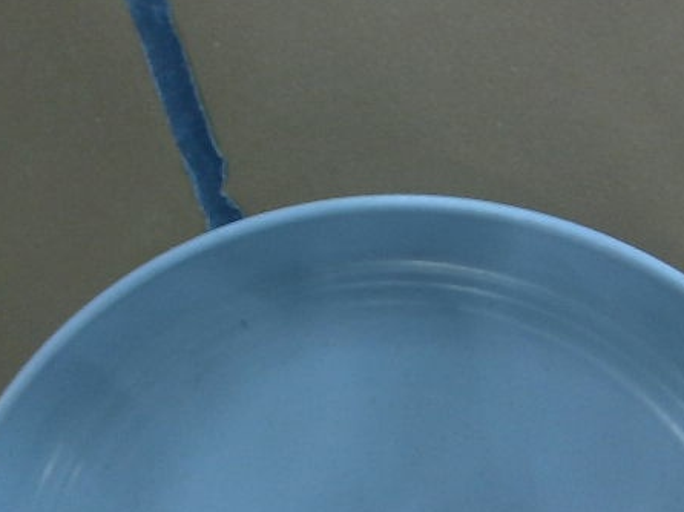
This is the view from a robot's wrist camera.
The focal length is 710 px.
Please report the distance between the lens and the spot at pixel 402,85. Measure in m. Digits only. 0.168
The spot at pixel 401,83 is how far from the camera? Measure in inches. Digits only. 6.6
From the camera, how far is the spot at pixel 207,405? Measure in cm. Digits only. 16.2
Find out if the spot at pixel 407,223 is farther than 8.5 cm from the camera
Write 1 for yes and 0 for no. 1
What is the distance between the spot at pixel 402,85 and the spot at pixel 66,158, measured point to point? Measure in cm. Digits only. 8.4
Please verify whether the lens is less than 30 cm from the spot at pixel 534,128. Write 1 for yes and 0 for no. 1
